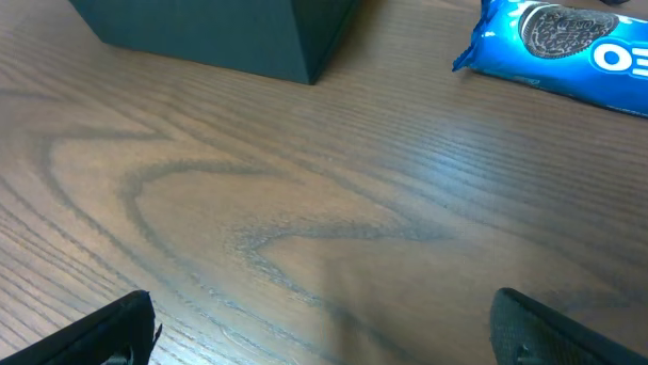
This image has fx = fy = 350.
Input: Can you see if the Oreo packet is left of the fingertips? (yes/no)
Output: No.
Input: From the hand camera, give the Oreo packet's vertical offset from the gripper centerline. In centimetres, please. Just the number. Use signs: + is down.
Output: -6.2
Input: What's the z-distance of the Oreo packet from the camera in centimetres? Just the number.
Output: 18.5
